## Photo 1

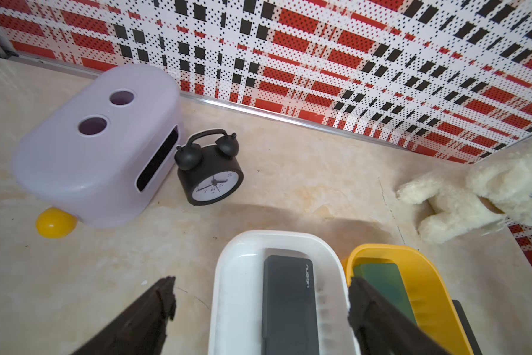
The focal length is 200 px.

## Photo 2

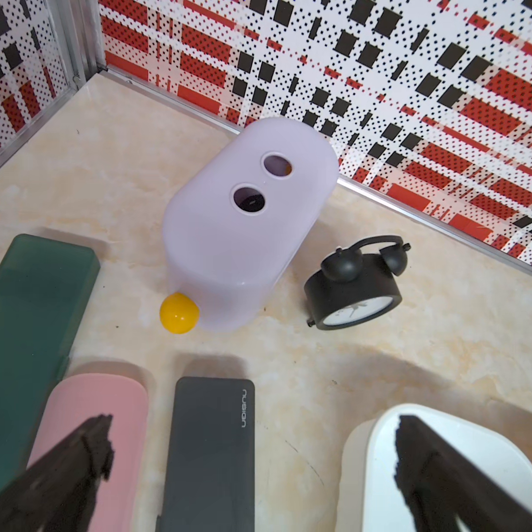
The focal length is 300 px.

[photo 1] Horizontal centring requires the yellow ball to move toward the right.
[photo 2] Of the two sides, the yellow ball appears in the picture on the left.
